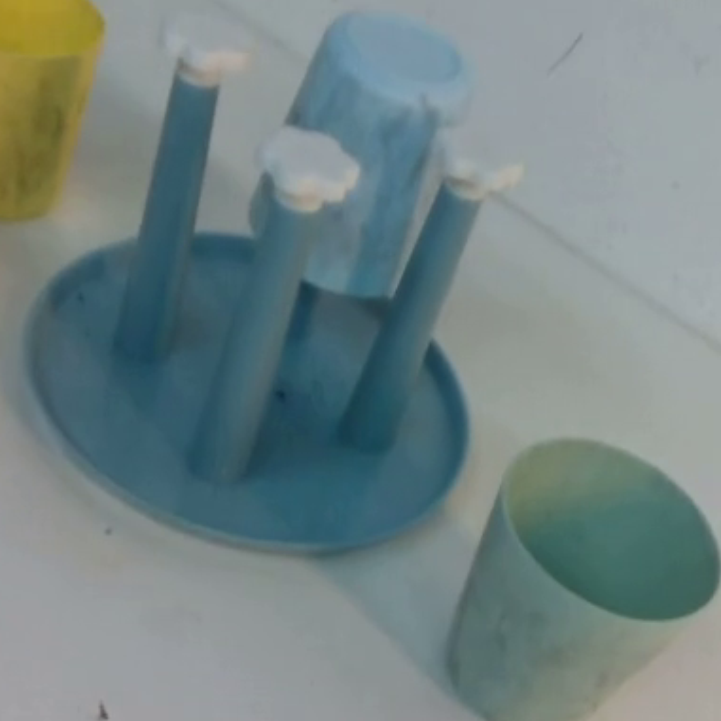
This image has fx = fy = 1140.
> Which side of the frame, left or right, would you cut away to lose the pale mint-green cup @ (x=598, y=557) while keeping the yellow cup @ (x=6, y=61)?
right
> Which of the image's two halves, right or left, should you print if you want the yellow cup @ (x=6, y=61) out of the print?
right
